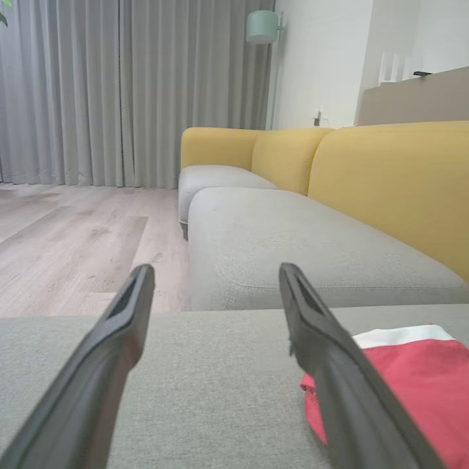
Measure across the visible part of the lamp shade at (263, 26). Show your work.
Physical size ~ 27.8 cm
Endpoints: (246, 26), (278, 26)
Size in pixels = 278 - 246 = 32 px
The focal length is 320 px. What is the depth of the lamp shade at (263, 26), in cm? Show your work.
Distance = focal length * physical size / size in pixels = 320 * 27.8 / 32 = 278.0 cm
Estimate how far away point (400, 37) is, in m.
1.624
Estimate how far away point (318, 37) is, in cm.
222.4
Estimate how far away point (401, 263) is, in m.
0.675
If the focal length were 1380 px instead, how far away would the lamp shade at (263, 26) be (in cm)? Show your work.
Distance = focal length * physical size / size in pixels = 1380 * 27.8 / 32 = 1198.9 cm
